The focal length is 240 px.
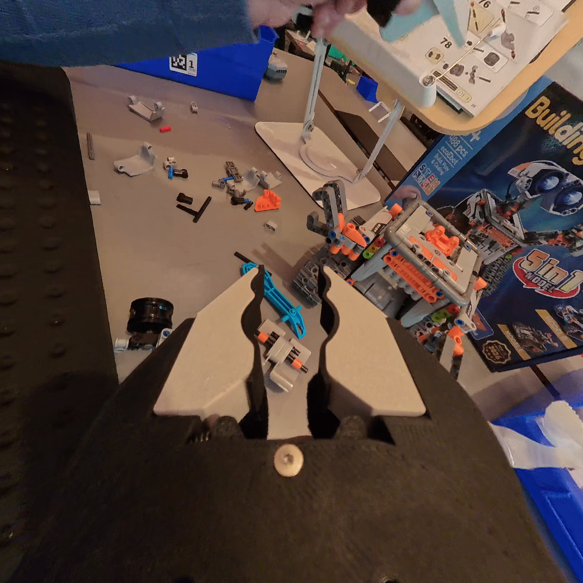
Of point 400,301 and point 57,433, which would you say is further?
point 400,301

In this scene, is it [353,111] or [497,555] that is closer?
[497,555]

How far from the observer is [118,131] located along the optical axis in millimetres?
301

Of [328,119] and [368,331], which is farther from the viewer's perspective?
[328,119]

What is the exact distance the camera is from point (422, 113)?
28.4 cm

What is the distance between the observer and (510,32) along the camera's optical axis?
26.0 centimetres

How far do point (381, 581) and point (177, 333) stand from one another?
0.077 meters

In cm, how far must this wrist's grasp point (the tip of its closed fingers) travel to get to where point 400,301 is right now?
16.0

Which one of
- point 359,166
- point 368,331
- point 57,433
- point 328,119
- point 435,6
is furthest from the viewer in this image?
point 328,119

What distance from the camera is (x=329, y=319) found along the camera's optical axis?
103 mm

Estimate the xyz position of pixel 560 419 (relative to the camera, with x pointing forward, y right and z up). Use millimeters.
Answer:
(208, 229, -109)

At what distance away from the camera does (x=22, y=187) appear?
0.202m

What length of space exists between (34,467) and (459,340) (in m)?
0.272

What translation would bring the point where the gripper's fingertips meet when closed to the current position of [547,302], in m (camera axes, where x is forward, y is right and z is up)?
(0.125, 0.290, -0.027)

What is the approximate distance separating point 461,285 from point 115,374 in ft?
0.881

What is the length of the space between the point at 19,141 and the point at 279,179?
279 millimetres

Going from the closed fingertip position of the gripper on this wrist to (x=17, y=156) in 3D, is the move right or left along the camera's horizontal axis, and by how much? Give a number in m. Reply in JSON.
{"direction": "left", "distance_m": 0.240}

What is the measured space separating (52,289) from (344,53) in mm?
403

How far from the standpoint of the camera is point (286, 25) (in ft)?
7.110

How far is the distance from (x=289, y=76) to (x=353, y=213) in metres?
0.468

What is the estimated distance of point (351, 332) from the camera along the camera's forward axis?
8.6 cm

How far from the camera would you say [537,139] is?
0.898ft

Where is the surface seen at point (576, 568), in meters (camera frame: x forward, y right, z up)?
(0.220, 0.256, -0.249)

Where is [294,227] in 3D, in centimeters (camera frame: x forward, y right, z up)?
(33.5, 0.5, 8.8)

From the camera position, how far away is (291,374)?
8.84 inches

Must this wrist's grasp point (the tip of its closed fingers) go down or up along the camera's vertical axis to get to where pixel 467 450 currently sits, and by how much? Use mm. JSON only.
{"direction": "down", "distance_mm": 51}

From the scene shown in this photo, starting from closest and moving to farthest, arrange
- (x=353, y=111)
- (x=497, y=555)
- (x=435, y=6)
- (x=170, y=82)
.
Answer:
(x=497, y=555)
(x=435, y=6)
(x=170, y=82)
(x=353, y=111)
